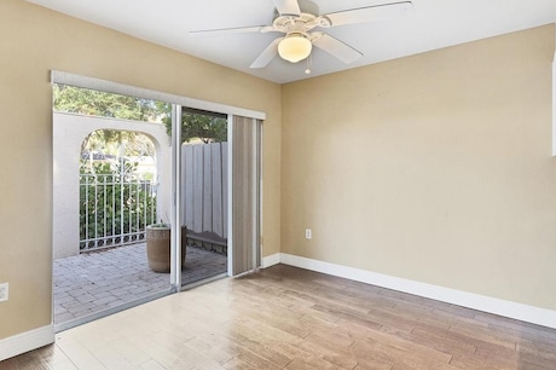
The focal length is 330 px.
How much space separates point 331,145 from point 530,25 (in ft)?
6.64

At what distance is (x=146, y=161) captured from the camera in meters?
5.59

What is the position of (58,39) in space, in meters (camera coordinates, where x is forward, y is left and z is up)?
(2.35, 1.67, 1.11)

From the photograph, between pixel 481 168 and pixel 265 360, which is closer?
pixel 265 360

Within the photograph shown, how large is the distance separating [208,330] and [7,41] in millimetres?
2554

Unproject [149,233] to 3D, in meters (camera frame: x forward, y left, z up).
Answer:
(4.08, 1.65, -0.62)

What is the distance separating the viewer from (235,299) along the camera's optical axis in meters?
3.28

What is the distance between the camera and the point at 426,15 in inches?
106

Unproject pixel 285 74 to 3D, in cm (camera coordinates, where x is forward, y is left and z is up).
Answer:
(412, -7, 137)

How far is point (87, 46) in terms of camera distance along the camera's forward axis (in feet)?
8.27

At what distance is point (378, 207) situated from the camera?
3825mm

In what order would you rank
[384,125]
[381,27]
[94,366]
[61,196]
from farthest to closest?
[61,196] → [384,125] → [381,27] → [94,366]

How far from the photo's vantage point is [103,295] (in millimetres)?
3228

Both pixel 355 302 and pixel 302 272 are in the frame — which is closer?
pixel 355 302

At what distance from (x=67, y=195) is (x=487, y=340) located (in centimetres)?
516

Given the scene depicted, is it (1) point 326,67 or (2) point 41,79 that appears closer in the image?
(2) point 41,79

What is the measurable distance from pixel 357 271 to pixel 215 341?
6.73ft

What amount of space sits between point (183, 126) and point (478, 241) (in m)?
3.09

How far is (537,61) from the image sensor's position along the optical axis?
298cm

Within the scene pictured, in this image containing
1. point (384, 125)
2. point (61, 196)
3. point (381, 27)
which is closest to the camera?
point (381, 27)

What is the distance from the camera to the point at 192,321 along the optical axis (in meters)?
2.76

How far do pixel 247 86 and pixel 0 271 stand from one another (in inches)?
120

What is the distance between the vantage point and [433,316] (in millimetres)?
3108
